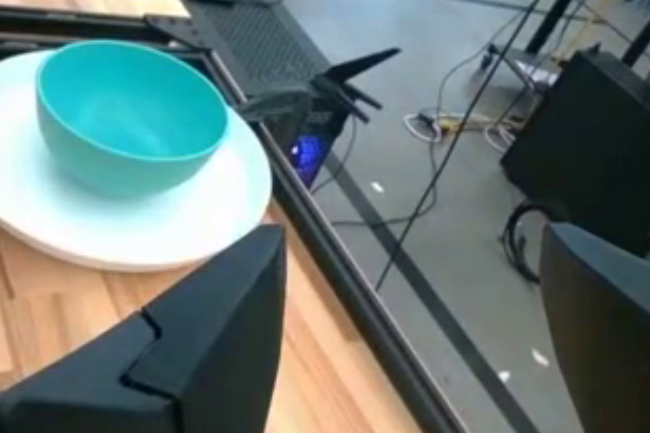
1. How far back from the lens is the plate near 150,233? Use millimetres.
Roughly 523 millimetres.
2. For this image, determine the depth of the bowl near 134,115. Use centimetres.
60.1 centimetres from the camera.
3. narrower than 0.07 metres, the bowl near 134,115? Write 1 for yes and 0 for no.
0
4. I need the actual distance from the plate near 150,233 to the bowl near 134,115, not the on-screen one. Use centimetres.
Roughly 12.7 centimetres.
